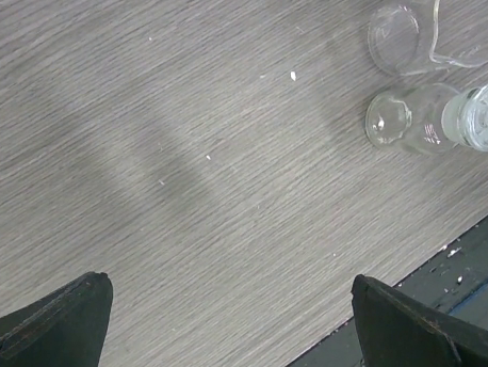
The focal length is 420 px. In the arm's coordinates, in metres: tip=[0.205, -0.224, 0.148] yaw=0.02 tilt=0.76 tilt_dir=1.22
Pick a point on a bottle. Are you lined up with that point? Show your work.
Bottle: at (429, 118)
Spot straight below the gripper: (165, 225)
Gap right in the image ≈ 0.155 m
Gap up in the image ≈ 0.068 m
Image right, in the arm's axes = (cos(yaw), sin(yaw)) = (cos(0.02), sin(0.02)) = (1.000, 0.020)
Image up, in the arm's axes = (-sin(yaw), cos(yaw)) = (-0.020, 1.000)
Move = gap right · image right + gap up · image up = 0.155 · (1.000, 0.020) + 0.068 · (-0.020, 1.000) = (0.154, 0.071) m
Target = tip + move = (0.205, -0.224) + (0.154, 0.071) = (0.359, -0.153) m
Length of the move = √(0.154² + 0.071²) = 0.170 m
Lined up (within 0.02 m)? 0.170 ≥ 0.02, so no
